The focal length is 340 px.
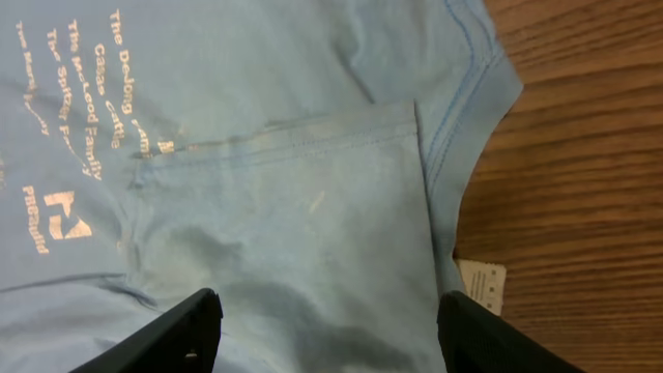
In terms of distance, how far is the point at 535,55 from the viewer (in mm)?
150

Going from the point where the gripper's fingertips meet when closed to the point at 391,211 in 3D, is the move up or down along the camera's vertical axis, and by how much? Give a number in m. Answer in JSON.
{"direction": "up", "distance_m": 0.021}

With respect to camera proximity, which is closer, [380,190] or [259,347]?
[380,190]

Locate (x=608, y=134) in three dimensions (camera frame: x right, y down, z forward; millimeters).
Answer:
(122, -22, 144)

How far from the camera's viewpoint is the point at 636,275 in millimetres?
147

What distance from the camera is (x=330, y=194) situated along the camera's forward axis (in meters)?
0.19

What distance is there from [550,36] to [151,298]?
283 mm

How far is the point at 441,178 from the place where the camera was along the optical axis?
168 millimetres

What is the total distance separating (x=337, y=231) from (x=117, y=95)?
0.579ft

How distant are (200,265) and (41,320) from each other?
0.18 meters

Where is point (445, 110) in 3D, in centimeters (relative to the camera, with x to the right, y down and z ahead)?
(5.7, -3.7, 16.4)

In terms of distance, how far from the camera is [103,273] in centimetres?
25.1

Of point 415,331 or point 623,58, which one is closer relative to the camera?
point 623,58

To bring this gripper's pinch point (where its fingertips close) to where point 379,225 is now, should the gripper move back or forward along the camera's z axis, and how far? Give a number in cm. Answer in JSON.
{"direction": "forward", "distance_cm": 8.6}

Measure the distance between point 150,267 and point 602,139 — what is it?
0.27 meters

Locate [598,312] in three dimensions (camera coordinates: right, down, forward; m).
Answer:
(0.124, 0.059, 0.153)

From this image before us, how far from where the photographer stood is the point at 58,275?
266 mm

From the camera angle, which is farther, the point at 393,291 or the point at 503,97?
the point at 393,291

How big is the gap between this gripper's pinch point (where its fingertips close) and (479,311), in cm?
4.0

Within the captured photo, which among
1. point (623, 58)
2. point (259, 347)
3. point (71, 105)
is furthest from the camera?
point (71, 105)

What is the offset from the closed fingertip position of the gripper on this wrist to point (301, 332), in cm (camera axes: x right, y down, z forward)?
(-1.6, 5.4, 10.8)

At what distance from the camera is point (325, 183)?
0.617ft

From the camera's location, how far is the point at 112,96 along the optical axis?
22.9cm

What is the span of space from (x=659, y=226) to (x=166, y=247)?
268 millimetres

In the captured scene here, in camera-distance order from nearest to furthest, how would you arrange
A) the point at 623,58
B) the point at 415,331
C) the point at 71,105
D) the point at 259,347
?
the point at 623,58 < the point at 415,331 < the point at 259,347 < the point at 71,105

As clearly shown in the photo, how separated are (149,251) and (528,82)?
0.818ft

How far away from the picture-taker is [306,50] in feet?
0.60
